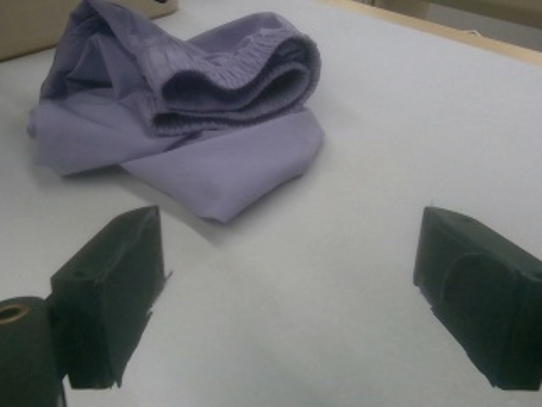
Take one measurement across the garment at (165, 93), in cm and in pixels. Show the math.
Actual size ≈ 20.5 cm
Opposite edges: (54, 60), (322, 140)
Apparent size = √((322 − 54)² + (140 − 60)²) = 280 px
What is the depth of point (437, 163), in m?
0.254
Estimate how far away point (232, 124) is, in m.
0.252
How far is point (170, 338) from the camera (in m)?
0.167
